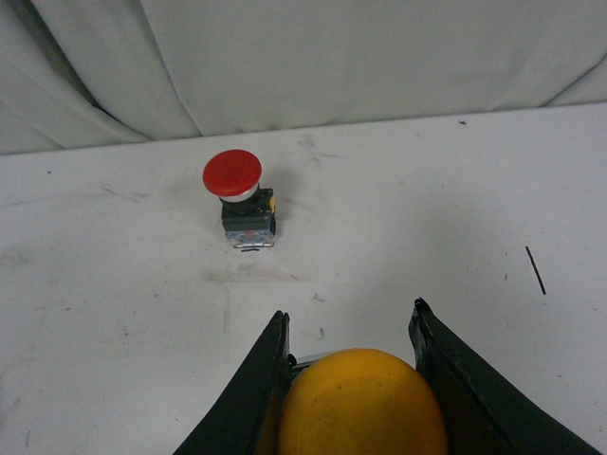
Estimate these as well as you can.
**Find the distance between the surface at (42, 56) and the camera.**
about 26.4 centimetres

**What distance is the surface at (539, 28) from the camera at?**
about 27.4 centimetres

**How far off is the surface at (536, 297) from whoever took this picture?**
about 25.6 centimetres

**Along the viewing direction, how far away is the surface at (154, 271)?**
about 29.3 centimetres

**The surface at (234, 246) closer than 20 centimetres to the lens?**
no

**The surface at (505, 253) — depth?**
about 27.6 centimetres

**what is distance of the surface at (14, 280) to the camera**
about 30.0 centimetres

